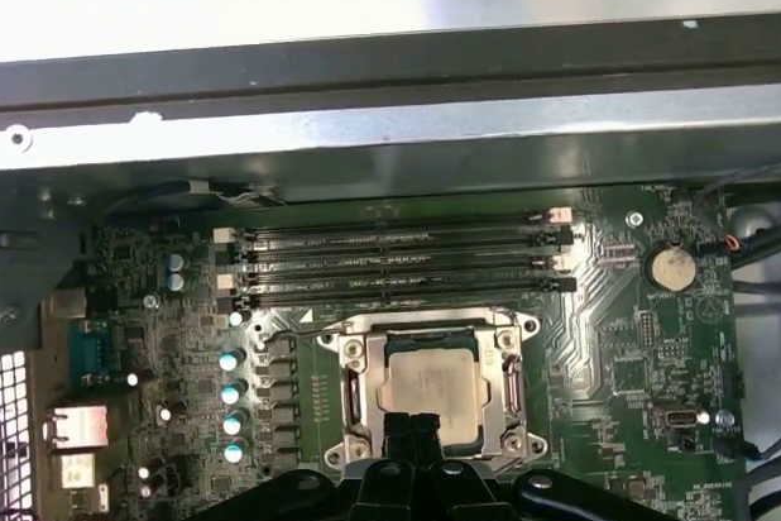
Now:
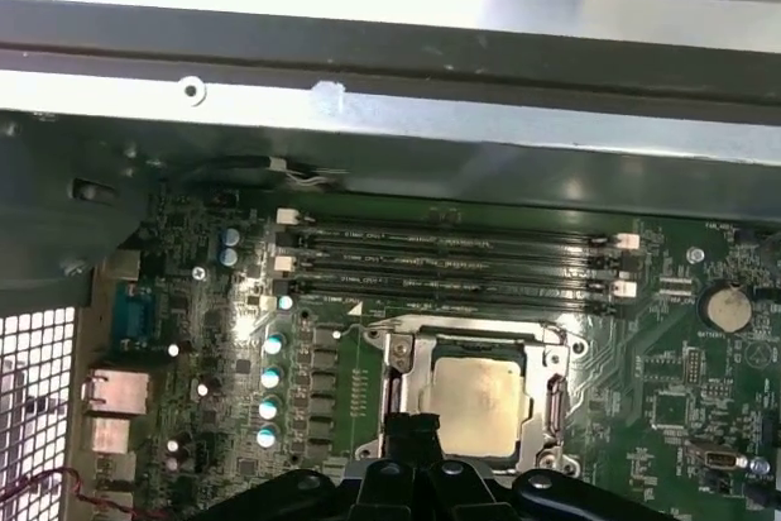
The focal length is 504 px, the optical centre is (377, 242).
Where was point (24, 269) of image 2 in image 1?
out of view
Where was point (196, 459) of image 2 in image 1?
[168, 483]
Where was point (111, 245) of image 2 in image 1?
[46, 287]
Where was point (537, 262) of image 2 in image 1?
[477, 247]
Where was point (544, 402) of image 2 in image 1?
[501, 384]
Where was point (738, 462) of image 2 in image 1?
[699, 418]
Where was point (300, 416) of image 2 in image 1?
[266, 428]
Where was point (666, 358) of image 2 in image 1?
[619, 325]
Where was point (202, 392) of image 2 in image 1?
[166, 417]
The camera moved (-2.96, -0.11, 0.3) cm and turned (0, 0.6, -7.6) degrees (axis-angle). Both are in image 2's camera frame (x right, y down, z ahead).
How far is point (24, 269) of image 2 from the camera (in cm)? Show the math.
Match in image 1: out of view, so can't triangulate
Depth: about 14.6 cm
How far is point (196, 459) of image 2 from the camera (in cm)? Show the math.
Match in image 1: (168, 483)
Lens distortion: small
With the camera's turn undone = (168, 483) rotated by (0, -0.6, 7.6) degrees = (132, 454)
Shift in x = 132 - 196 = -64 px
Pixels from centre = 132 - 377 = -245 px
Depth = (focal length * move right - pixels from centre * move ahead) / shift = (504 * (-2.96) - (-245) * 0.3) / (-64) = (-1491.84 - (-73.5)) / (-64) = -1418.34 / (-64) = 22.2 cm
